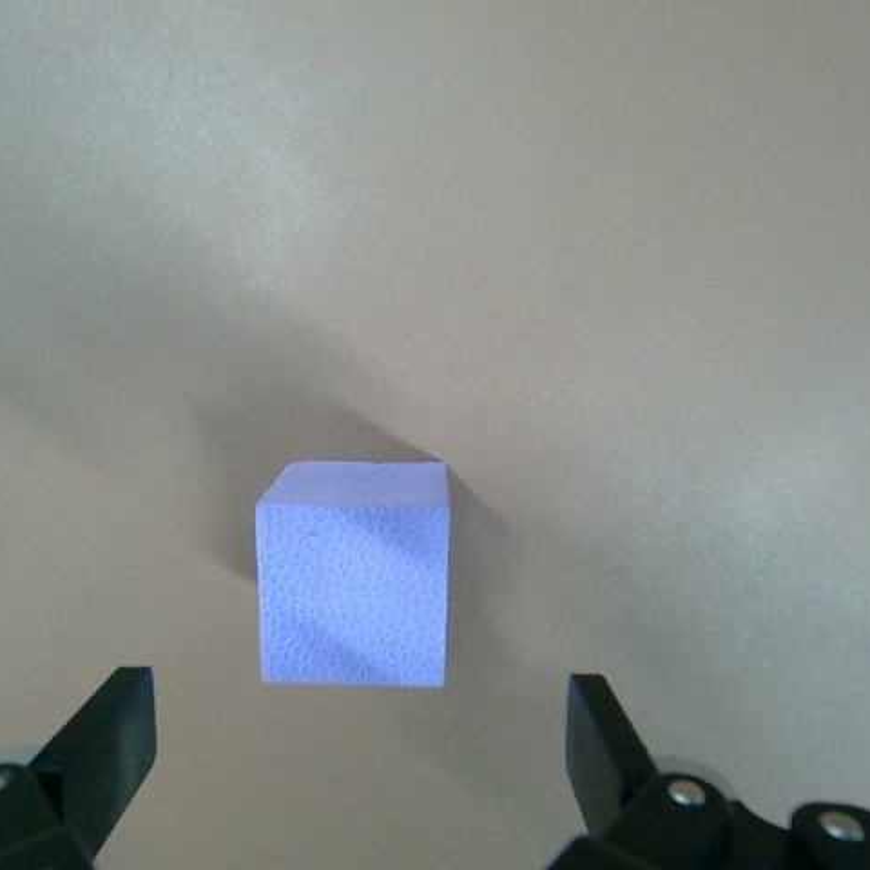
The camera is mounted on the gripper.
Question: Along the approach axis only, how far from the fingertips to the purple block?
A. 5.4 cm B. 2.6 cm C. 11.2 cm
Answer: A.

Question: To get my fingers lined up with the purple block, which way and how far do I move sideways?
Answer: 0.6 cm to the left

